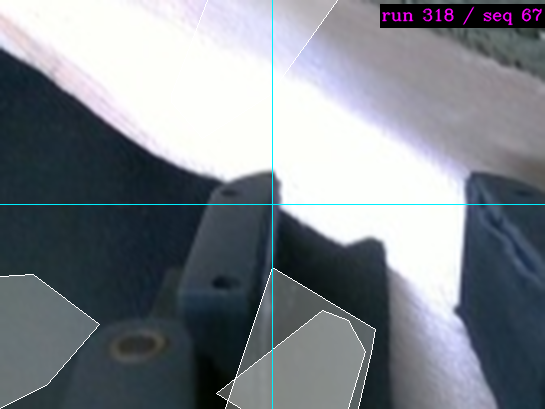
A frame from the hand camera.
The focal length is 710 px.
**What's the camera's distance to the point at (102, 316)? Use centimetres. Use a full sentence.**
The distance between the lens and the point at (102, 316) is 12.0 centimetres.

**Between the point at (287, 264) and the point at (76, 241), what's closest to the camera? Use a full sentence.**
Checking the point at (287, 264) against the point at (76, 241), the one with less depth is the point at (287, 264).

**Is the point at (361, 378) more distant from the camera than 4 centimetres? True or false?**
true

